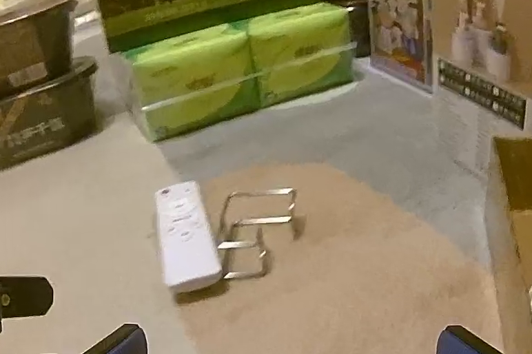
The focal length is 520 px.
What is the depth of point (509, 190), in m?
0.364
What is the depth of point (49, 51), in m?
0.536
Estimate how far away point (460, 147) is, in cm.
43.6
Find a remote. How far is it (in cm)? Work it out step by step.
Position in the image: (188, 249)
Edge pixels: (159, 244), (211, 229)
Apparent size = √((211 - 159)² + (244 - 229)²) = 54 px
True size ≈ 4.0 cm
Depth = focal length · true size / apparent size = 520 · 4.0 / 54 = 38.5 cm
